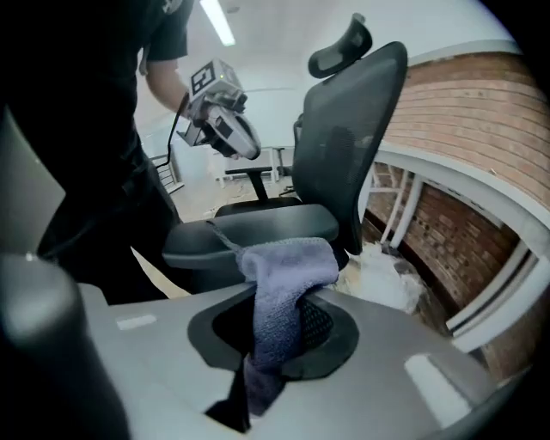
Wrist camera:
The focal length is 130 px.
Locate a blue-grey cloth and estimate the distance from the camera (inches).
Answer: (288, 266), 3.8 in
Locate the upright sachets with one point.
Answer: not in view
